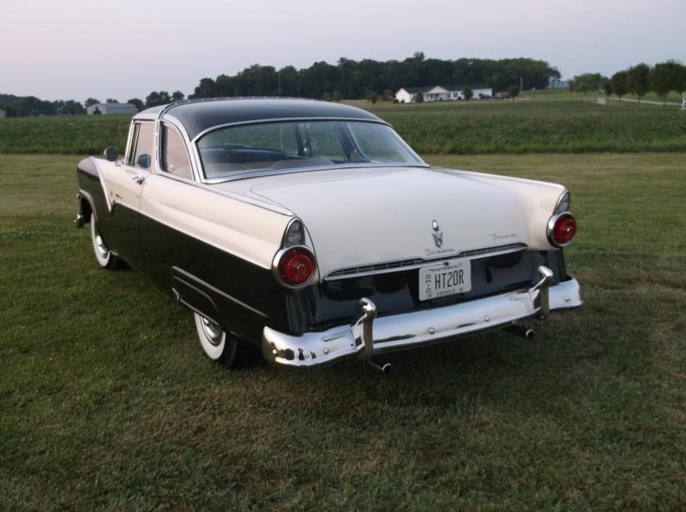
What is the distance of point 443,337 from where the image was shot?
10.3ft

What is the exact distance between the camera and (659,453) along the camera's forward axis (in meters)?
2.81

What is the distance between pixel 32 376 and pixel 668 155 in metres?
14.7

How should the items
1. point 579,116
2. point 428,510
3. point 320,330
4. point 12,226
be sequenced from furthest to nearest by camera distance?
1. point 579,116
2. point 12,226
3. point 320,330
4. point 428,510

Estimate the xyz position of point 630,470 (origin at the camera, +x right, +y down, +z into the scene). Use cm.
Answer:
(115, 86, 269)

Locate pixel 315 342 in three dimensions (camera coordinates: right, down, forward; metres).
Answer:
(-0.12, 0.37, 2.91)

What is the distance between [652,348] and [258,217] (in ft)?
8.21

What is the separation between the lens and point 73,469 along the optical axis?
278cm

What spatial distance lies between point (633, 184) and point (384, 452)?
29.5ft

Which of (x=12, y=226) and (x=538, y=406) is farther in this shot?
(x=12, y=226)

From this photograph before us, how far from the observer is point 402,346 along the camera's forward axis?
305 cm

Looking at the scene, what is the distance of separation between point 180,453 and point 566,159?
1403 centimetres

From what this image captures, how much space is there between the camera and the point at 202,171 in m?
3.86

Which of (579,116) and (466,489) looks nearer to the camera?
(466,489)

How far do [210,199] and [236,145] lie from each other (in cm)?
75

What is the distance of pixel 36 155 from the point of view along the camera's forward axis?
19.4 metres

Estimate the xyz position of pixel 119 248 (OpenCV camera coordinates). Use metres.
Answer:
(-1.68, -0.06, 5.07)

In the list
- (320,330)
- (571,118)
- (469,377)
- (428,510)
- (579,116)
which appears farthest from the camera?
(579,116)

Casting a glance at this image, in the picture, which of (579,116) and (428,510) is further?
(579,116)

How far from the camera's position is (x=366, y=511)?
2.48 m

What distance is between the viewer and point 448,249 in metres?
3.25

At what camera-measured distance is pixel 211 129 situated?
13.4 ft

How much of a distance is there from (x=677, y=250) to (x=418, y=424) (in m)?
4.19
